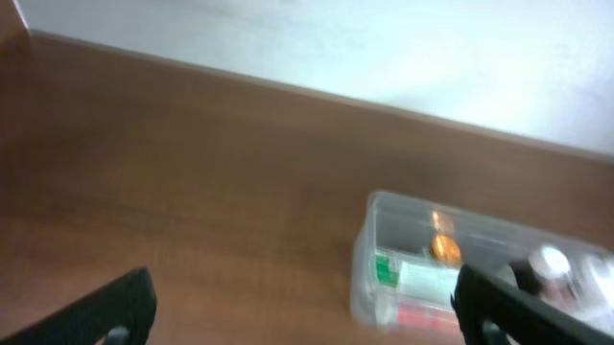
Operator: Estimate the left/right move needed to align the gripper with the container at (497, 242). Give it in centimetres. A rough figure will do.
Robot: 24 cm to the right.
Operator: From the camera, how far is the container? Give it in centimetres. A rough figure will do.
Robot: 39 cm.
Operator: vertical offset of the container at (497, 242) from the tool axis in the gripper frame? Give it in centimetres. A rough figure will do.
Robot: 18 cm down.
